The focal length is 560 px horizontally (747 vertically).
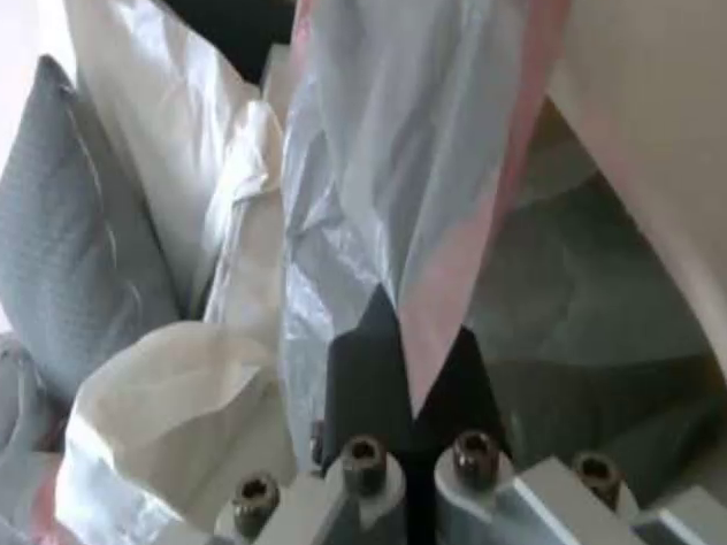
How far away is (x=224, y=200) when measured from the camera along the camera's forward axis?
700 millimetres

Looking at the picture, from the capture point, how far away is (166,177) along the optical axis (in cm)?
73.4

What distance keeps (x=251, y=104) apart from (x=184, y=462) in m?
0.39

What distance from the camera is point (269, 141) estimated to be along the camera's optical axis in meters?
0.69

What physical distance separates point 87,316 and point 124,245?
3.12 inches

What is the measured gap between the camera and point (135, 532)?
1.452ft

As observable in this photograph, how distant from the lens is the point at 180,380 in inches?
18.28

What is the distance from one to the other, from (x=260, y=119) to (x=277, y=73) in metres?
0.10

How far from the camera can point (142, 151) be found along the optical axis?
2.393ft

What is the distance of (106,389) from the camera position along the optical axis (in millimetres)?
429

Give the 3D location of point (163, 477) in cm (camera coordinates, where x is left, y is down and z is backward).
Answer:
(15.7, 12.1, -43.7)

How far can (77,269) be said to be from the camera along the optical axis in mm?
647

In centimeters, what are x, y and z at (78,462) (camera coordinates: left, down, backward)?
(22.0, 11.0, -42.8)

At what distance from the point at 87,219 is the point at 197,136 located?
15.7cm

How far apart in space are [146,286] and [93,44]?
0.25m

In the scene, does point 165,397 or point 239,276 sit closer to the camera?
point 165,397

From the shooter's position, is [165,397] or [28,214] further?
[28,214]

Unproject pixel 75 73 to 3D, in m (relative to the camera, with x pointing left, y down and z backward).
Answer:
(0.369, -0.192, -0.704)

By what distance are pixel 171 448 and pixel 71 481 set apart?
0.08 meters

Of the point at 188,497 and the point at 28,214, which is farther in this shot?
the point at 28,214

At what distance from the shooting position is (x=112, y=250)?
0.66m
